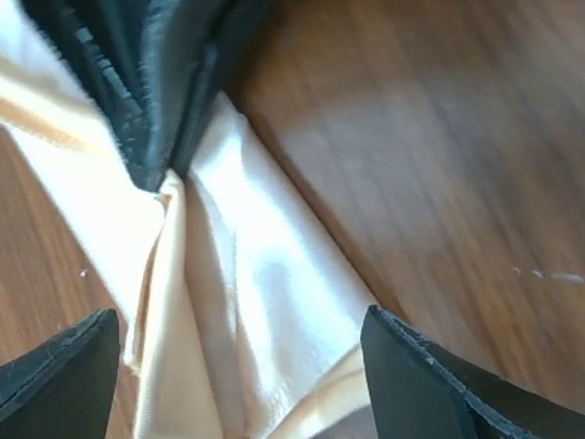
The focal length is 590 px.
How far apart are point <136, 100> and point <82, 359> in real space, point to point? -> 3.8 inches
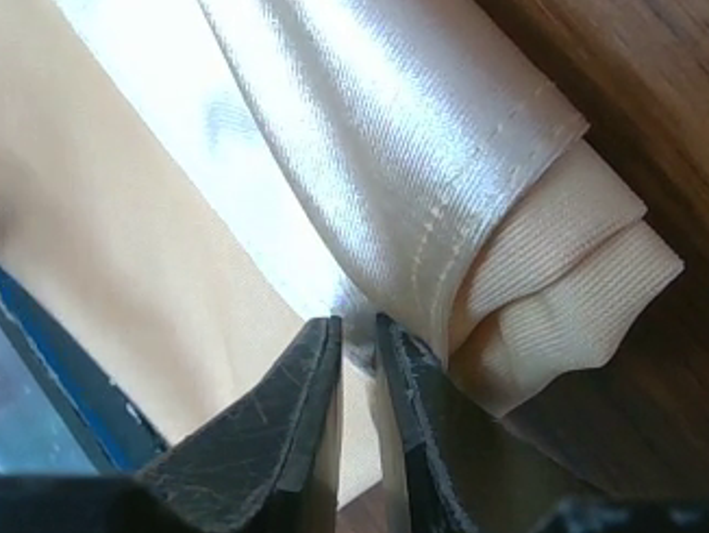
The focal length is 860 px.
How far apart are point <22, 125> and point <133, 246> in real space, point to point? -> 1.7 inches
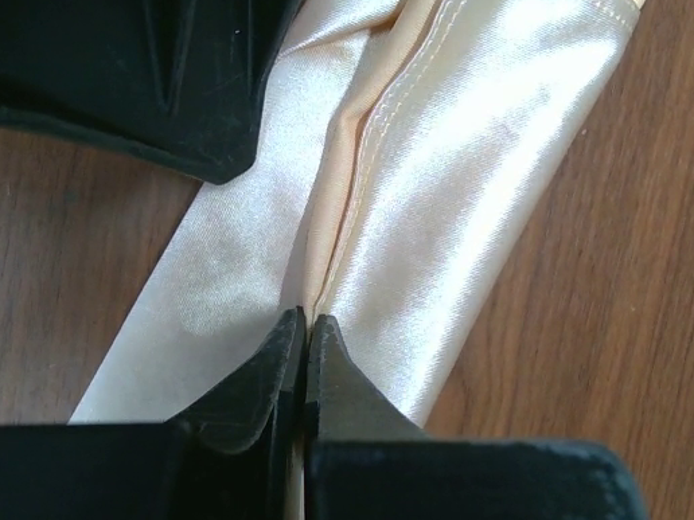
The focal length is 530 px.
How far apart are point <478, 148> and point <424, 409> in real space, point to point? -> 3.2 inches
